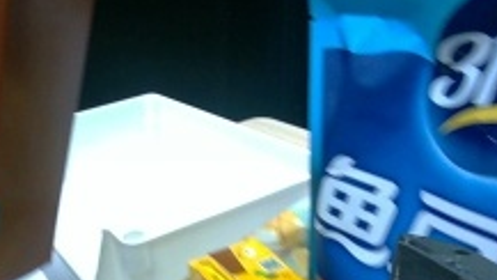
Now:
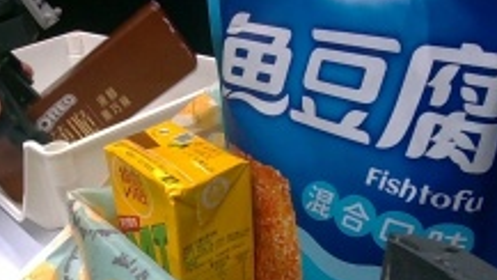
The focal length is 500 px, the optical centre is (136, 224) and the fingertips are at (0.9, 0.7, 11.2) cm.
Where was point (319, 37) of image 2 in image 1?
[429, 202]
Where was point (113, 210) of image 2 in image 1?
out of view
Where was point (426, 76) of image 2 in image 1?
out of view
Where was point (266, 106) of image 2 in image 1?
[364, 254]
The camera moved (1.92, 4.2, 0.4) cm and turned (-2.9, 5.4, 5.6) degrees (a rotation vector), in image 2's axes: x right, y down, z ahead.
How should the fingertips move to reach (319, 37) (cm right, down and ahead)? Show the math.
Match in image 1: (429, 202)
Lens distortion: small
Without the rotation = (429, 202) rotated by (2.9, -5.4, -5.6) degrees = (366, 153)
Disparity in y = 153 − 37 = 116 px
Pixels from centre = 153 − 224 = -71 px
Depth = (focal length × move down − pixels from centre × move ahead) ÷ disparity = (500 × 4.2 − (-71) × 0.4) ÷ 116 = (2100 − (-28.4)) ÷ 116 = 2128.4 ÷ 116 = 18.3 cm
Right of the camera = (x − centre x) × depth ÷ focal length = (319 − 136) × 18.3 ÷ 500 = 6.7 cm
Down from the camera = (y − centre y) × depth ÷ focal length = (37 − 224) × 18.3 ÷ 500 = -6.8 cm
From the fingertips = (right, down, depth) − fingertips = (6.7, -6.8, 18.3) − (0.9, 0.7, 11.2) = (5.8, -7.5, 7.1) cm
Between the fingers? no
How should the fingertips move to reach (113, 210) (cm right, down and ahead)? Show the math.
Match in image 1: out of view, so can't triangulate
Estimated depth ≈ 27.3 cm
Right of the camera = (x − centre x) × depth ÷ focal length = (113 − 136) × 27.3 ÷ 500 = -1.3 cm
Down from the camera = (y − centre y) × depth ÷ focal length = (210 − 224) × 27.3 ÷ 500 = -0.8 cm
From the fingertips = (right, down, depth) − fingertips = (-1.3, -0.8, 27.3) − (0.9, 0.7, 11.2) = (-2.2, -1.5, 16.1) cm
Between the fingers? no
